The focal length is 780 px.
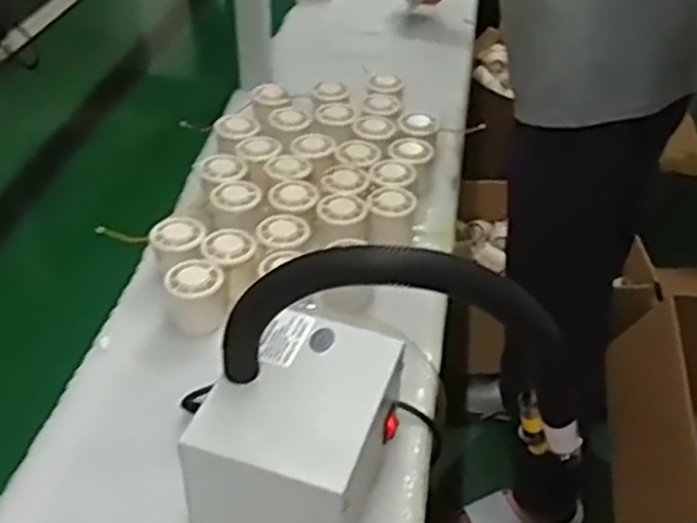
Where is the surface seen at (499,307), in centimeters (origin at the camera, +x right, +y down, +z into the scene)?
(10.6, 3.2, 54.2)

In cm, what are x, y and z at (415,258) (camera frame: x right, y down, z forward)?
(4.6, -0.2, 53.7)

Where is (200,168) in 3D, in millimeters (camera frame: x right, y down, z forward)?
(-177, -112, 941)

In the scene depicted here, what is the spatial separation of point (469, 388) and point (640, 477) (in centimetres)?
49.0

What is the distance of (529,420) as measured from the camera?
632 millimetres

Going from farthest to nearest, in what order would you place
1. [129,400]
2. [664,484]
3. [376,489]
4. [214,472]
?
[664,484] → [129,400] → [376,489] → [214,472]

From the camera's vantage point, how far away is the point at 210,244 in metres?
0.82

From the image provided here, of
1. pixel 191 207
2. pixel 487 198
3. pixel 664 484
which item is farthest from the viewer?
pixel 487 198

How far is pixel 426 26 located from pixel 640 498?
2.993 feet

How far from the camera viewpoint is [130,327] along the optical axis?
79.8 centimetres

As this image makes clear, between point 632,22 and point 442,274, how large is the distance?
58.3 centimetres

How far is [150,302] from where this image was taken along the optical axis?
819 mm

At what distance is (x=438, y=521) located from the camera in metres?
1.45

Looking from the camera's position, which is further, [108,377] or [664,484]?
[664,484]

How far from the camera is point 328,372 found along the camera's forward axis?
2.061 feet

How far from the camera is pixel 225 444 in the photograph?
0.56 metres

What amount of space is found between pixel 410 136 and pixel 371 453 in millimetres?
476

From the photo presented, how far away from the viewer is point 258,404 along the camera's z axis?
1.956 ft

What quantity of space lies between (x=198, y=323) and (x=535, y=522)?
94.5 centimetres

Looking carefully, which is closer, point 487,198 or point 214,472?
point 214,472

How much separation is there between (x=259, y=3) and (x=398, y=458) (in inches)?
28.37

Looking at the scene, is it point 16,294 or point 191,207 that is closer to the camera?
point 16,294

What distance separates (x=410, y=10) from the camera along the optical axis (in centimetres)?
142.8
